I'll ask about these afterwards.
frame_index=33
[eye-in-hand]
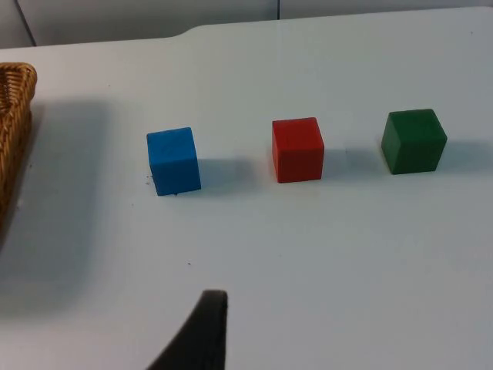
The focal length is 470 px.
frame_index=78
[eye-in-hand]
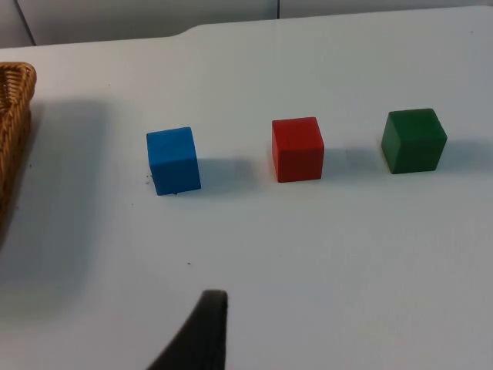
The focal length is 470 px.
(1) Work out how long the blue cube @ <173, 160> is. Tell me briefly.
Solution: Measured end to end, the blue cube @ <173, 160> is approximately 7.0 centimeters.
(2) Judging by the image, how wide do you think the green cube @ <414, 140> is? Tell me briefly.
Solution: Measured across, the green cube @ <414, 140> comes to 7.4 centimeters.
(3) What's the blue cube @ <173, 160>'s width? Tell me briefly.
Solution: The physical width of the blue cube @ <173, 160> comes out to 4.9 centimeters.
